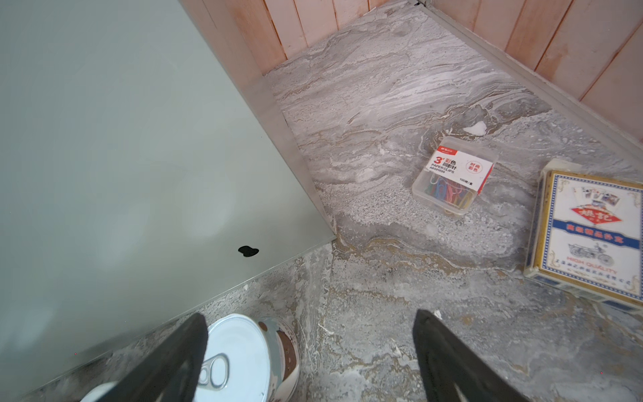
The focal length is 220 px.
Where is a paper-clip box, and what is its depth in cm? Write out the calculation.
Location: (452, 178)
Opposite edges: (435, 205), (476, 143)
Size in pixels = √((476 − 435)² + (205 − 143)²) = 74 px
True size ≈ 7.1 cm
Depth = focal length × true size / size in pixels = 220 × 7.1 / 74 = 21.1 cm
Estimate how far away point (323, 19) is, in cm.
44.8
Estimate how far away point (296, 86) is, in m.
0.40
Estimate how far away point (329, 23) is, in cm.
45.6
